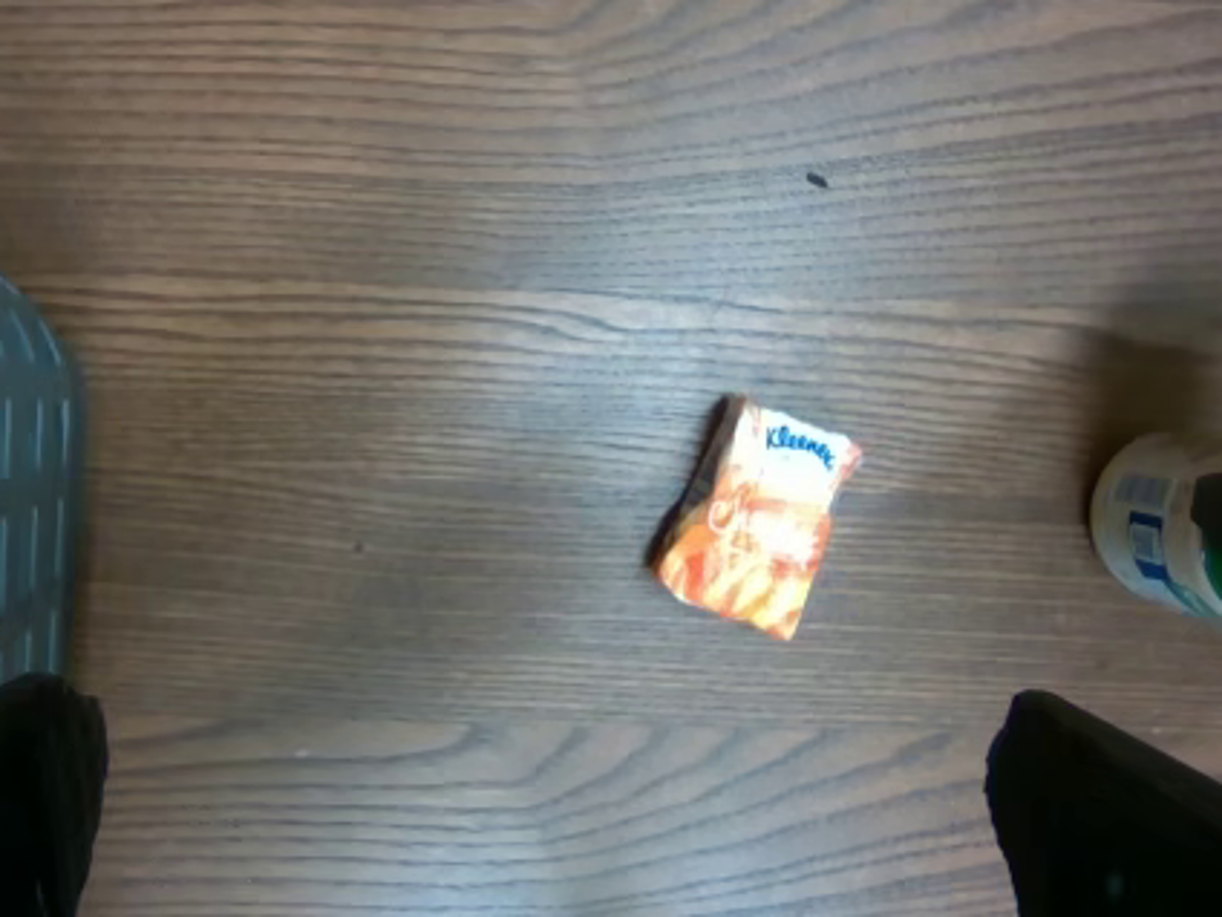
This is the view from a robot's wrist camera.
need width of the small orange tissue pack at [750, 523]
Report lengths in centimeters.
Probably around 5.0 cm.
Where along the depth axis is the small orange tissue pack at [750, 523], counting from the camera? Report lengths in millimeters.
323 mm from the camera.
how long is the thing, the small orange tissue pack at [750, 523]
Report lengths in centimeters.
close to 7.3 cm
